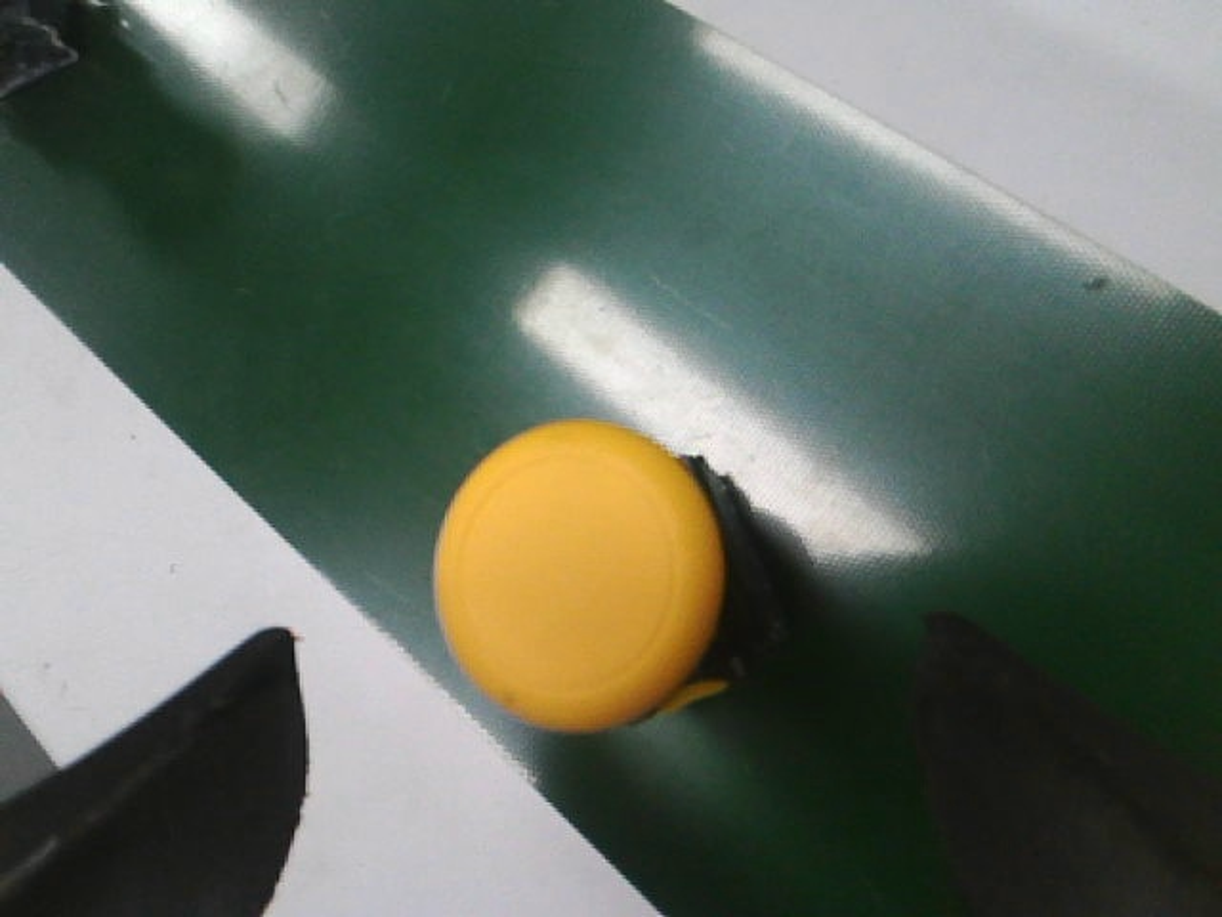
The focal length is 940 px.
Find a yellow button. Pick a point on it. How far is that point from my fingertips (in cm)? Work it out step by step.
Where the fingertips would meet: at (629, 694), depth ~ 11.7 cm
Yellow button: at (579, 564), depth ~ 11.7 cm
Ahead = object depth - fingertip depth = 11.7 - 11.7 = 0.0 cm
Right of the fingertips ~ -0.6 cm
Down from the fingertips ~ -1.6 cm
Total distance = sqrt(ahead**2 + right**2 + down**2) = sqrt(0.0**2 + (-0.6)**2 + (-1.6)**2) = 1.7 cm
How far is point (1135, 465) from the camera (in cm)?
16.6
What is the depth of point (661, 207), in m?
0.201
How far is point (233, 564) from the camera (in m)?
0.299
